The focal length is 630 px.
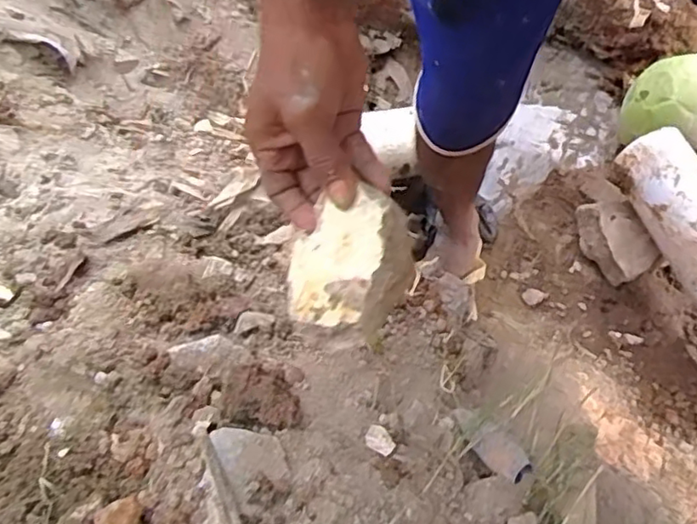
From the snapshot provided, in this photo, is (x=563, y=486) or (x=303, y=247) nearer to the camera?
(x=303, y=247)

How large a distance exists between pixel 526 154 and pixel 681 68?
11.50 inches

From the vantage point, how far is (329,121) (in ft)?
1.276

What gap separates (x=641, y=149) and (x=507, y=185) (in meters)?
0.272

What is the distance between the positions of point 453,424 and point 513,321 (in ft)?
1.773

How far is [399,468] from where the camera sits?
18.38 inches

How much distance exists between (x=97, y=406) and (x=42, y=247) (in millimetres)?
181

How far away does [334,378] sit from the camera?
1.769 feet

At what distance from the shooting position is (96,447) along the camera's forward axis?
0.438 meters

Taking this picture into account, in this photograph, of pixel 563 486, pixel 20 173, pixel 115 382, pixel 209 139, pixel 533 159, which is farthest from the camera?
pixel 533 159

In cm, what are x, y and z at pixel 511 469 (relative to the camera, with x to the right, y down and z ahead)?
(11.9, 15.1, 45.7)

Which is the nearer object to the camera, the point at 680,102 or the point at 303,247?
the point at 303,247

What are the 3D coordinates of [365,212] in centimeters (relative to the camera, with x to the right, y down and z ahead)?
(1.1, -3.2, 40.1)

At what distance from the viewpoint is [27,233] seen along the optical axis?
1.859ft

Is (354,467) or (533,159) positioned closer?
(354,467)

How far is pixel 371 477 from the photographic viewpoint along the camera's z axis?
0.447 meters

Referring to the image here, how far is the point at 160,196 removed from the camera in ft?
2.262

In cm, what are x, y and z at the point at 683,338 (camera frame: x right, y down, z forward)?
(54.0, 12.4, 100.7)

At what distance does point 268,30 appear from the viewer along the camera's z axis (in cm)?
38.2

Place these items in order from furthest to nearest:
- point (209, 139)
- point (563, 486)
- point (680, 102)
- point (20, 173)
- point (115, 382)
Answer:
1. point (680, 102)
2. point (209, 139)
3. point (20, 173)
4. point (563, 486)
5. point (115, 382)

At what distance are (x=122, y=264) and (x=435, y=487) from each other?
0.338m

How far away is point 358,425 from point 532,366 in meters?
0.313

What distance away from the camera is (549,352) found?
1.001 meters
